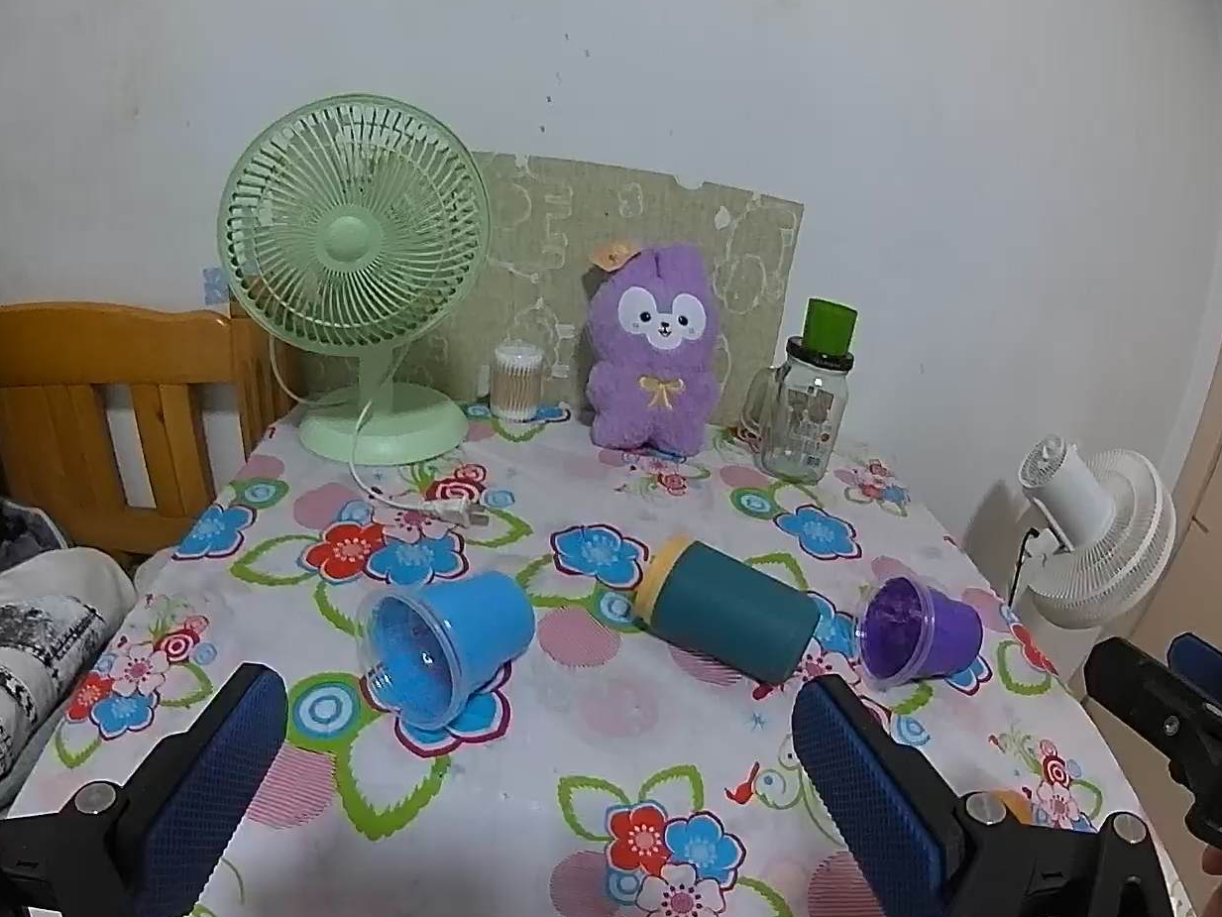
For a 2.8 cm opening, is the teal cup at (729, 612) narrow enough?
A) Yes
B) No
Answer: B
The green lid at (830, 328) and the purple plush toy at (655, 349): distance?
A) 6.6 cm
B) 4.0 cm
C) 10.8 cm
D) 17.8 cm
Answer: D
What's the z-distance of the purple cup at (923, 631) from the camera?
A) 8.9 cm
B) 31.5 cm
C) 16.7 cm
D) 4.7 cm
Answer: B
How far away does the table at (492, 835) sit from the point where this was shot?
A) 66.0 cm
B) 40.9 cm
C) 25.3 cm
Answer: C
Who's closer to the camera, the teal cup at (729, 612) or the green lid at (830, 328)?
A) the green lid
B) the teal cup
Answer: B
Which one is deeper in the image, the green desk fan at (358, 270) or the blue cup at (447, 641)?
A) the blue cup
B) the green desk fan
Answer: B
